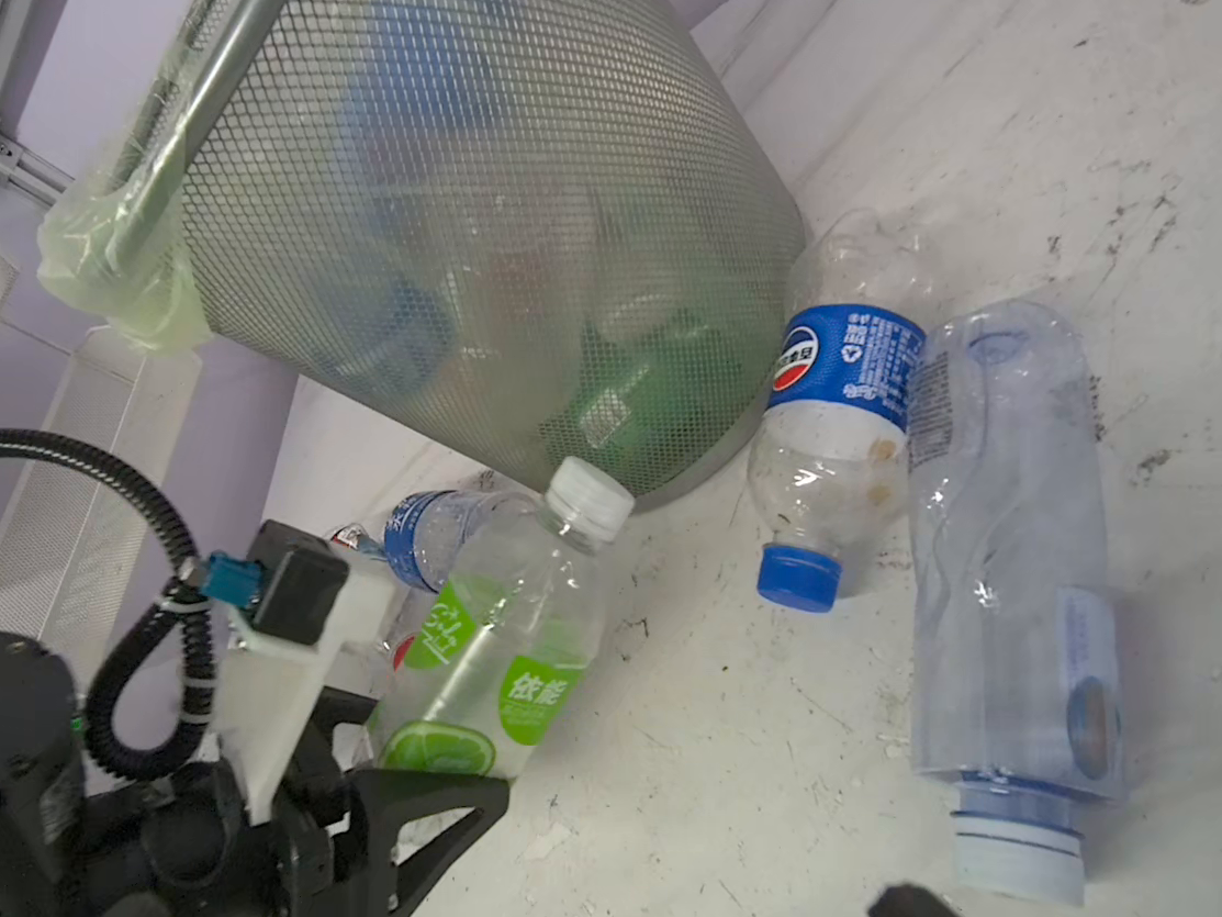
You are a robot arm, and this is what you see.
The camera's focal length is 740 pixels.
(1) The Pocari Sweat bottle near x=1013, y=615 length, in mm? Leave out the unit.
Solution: 179
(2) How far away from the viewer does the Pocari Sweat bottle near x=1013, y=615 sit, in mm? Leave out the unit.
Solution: 225
